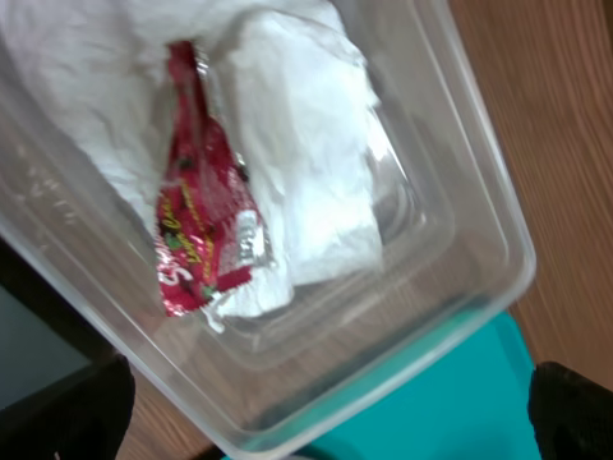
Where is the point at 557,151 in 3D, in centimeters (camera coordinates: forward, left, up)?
(31.2, -19.7, 6.2)

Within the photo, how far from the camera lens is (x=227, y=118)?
214 millimetres

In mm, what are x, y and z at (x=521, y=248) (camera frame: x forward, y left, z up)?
(205, -110, -10)

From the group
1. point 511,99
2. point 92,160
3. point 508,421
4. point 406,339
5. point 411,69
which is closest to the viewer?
point 411,69

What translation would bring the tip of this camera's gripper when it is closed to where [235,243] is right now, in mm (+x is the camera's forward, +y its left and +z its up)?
(136, 44, 27)

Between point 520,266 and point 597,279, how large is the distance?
0.222 metres

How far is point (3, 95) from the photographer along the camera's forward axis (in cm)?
23.0

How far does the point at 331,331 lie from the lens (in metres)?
0.305

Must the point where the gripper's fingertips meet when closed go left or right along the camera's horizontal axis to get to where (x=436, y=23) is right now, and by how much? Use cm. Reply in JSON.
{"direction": "right", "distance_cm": 4.8}

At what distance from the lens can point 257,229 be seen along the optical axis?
23.7cm

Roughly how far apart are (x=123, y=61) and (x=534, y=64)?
0.269 metres

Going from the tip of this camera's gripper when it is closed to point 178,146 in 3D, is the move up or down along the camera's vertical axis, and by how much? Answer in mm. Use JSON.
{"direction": "up", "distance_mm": 75}

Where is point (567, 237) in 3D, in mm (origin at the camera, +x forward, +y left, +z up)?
(340, -224, -6)

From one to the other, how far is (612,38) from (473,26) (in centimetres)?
12.4

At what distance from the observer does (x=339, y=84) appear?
0.230 m

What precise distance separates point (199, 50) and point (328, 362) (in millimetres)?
237

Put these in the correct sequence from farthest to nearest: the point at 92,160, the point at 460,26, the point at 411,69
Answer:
the point at 460,26 → the point at 92,160 → the point at 411,69

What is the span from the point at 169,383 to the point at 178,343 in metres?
0.034

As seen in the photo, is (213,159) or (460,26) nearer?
(213,159)

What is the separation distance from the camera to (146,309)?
283 mm

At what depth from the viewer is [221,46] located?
207mm

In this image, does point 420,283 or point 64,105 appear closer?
point 64,105

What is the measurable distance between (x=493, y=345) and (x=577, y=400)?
0.311 m

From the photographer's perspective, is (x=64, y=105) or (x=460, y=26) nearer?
(x=64, y=105)

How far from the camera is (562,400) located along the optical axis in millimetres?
79

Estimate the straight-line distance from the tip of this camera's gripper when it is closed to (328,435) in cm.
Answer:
28.6

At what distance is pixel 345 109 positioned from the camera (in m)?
0.238
